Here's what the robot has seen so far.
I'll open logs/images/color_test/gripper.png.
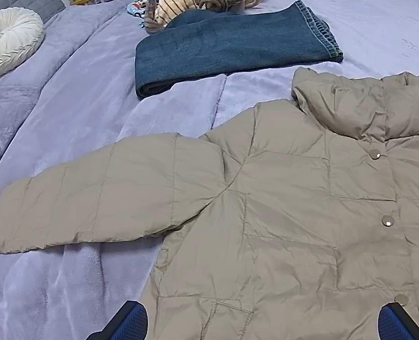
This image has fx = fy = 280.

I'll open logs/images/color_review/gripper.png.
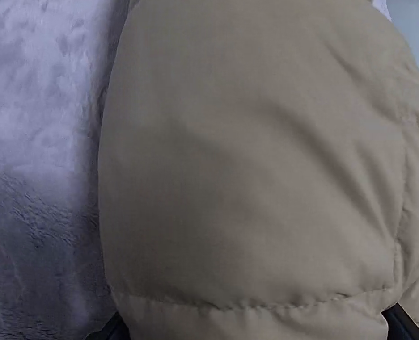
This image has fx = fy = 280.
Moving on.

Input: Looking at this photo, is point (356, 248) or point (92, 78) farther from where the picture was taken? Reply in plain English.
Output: Between point (356, 248) and point (92, 78), the object deeper in the scene is point (92, 78).
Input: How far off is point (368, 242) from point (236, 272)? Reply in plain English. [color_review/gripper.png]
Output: The direct distance between point (236, 272) and point (368, 242) works out to 3.9 centimetres.
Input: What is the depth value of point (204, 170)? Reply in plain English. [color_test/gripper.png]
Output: From the lens, point (204, 170) is about 35.4 centimetres away.
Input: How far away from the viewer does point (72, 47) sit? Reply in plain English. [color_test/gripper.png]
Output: The camera sees point (72, 47) at a depth of 93.2 centimetres.
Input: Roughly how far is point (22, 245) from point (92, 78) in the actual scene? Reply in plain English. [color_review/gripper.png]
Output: As the crow flies, point (22, 245) to point (92, 78) is 7.7 centimetres.
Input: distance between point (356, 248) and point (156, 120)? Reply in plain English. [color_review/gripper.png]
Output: The actual distance between point (356, 248) and point (156, 120) is close to 6.4 centimetres.
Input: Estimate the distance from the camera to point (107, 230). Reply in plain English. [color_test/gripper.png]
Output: Measured from the camera, point (107, 230) is 31.4 centimetres away.
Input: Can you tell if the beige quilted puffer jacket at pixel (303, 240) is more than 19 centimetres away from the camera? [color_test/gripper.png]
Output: Yes.
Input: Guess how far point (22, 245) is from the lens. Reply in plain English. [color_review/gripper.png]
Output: The depth at point (22, 245) is 8.5 centimetres.
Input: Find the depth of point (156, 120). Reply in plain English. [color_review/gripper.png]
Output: From where the picture was taken, point (156, 120) is about 7.4 centimetres away.
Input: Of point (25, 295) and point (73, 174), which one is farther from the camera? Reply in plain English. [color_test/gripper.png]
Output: Comparing point (73, 174) with point (25, 295), the object at greater depth is point (73, 174).
